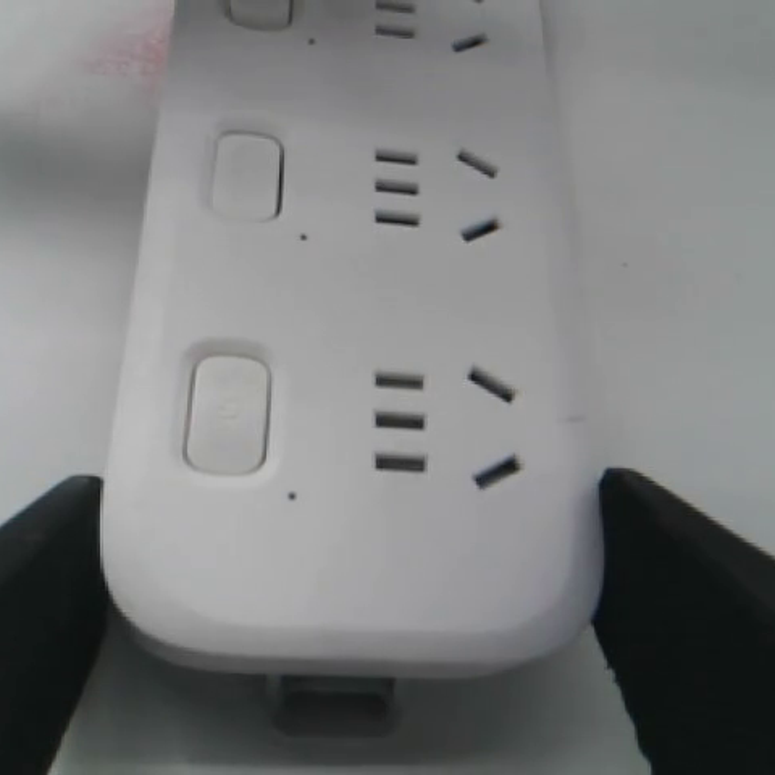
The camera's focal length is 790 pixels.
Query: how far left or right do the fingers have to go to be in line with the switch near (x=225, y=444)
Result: left: 0.7 inches
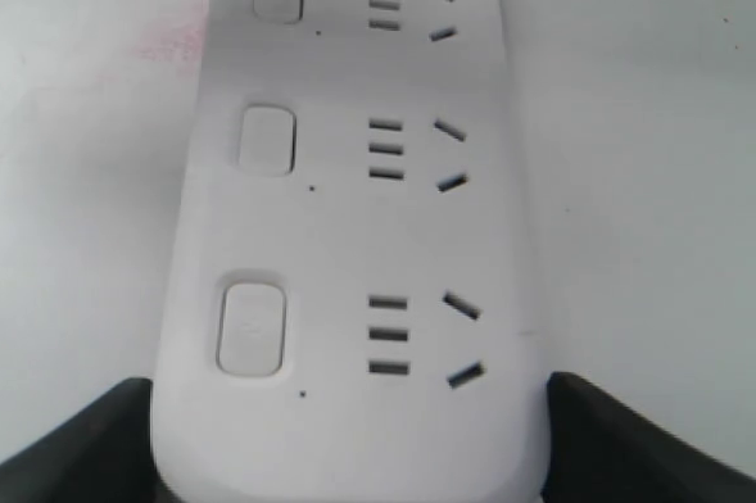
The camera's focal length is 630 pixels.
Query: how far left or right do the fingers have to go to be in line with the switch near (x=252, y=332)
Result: left: 0.7 inches
